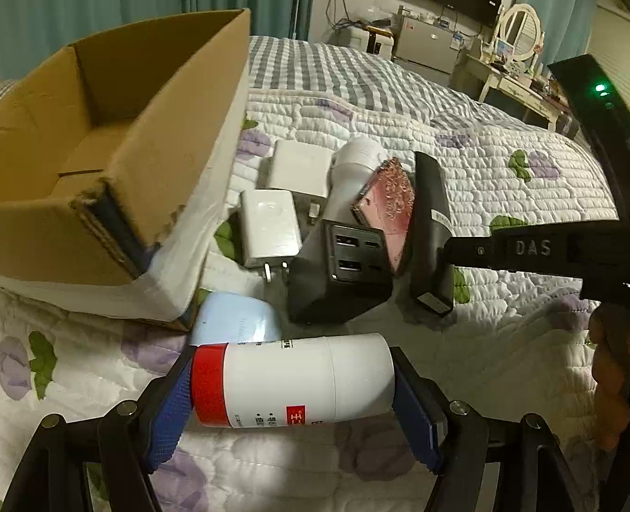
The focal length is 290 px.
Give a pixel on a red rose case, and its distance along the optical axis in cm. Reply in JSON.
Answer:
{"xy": [390, 213], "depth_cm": 19.8}

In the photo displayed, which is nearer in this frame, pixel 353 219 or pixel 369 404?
pixel 369 404

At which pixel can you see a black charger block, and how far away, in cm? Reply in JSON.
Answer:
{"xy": [341, 278], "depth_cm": 13.3}

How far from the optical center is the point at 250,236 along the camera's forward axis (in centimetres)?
18.5

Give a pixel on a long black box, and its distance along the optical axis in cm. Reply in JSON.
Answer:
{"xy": [432, 231], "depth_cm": 18.5}

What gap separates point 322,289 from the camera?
135 millimetres

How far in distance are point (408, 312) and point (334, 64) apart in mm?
364

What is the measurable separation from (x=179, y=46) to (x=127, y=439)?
26.9cm

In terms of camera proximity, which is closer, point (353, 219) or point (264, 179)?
point (353, 219)

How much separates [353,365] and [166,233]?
0.271 feet

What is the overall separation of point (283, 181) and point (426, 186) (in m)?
0.11

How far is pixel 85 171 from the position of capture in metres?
0.19

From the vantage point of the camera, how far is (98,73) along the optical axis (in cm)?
17.9

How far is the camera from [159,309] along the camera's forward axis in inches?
4.22

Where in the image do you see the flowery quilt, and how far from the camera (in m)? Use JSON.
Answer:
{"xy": [514, 189], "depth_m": 0.241}

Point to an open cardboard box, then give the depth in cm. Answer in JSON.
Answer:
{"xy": [84, 152], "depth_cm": 20.1}

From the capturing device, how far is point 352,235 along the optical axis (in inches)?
5.76

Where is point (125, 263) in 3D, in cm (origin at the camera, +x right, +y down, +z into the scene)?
(-5.6, 0.1, 7.2)

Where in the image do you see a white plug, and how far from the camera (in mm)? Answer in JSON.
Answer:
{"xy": [269, 229], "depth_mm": 191}

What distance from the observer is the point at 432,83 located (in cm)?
46.1

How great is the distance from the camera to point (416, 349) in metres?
0.17

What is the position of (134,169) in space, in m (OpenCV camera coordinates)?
(-0.046, -0.023, 0.061)

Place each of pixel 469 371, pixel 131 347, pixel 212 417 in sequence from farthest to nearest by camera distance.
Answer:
pixel 469 371, pixel 131 347, pixel 212 417
